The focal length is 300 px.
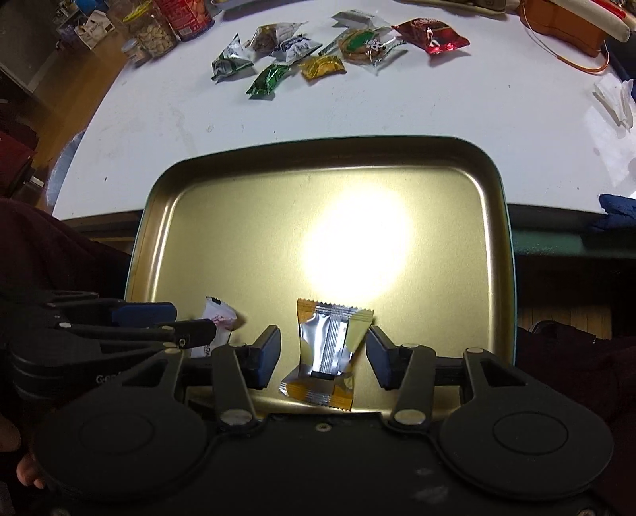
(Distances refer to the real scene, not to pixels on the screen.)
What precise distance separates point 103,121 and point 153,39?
0.601 ft

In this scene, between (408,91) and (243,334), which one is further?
(408,91)

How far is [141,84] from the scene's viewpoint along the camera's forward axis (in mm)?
394

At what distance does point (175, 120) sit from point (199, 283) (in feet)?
0.797

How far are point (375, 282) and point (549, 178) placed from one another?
196 millimetres

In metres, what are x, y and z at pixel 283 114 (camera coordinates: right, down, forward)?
(-0.044, -0.158, 0.285)

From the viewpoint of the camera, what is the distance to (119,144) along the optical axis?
0.352m

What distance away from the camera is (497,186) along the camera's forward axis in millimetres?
184

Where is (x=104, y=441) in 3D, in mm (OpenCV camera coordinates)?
(-45, 36, 40)

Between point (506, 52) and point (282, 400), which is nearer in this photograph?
point (282, 400)

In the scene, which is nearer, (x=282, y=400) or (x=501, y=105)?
(x=282, y=400)

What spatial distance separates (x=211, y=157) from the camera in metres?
0.250

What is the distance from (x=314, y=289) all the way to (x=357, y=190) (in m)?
0.086

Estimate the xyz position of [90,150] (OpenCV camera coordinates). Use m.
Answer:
(-0.423, -0.204, 0.380)

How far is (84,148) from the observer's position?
0.389 metres

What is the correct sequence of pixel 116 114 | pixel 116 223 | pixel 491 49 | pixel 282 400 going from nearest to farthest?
1. pixel 282 400
2. pixel 491 49
3. pixel 116 223
4. pixel 116 114

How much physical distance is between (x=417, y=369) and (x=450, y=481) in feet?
0.134

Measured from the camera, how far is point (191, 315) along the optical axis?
24.2 centimetres

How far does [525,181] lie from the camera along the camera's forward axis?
0.215 m

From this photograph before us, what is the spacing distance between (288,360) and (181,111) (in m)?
0.346

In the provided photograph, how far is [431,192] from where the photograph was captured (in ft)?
0.724

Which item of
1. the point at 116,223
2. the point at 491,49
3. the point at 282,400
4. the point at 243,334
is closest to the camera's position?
the point at 282,400

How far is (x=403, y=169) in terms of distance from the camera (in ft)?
0.755
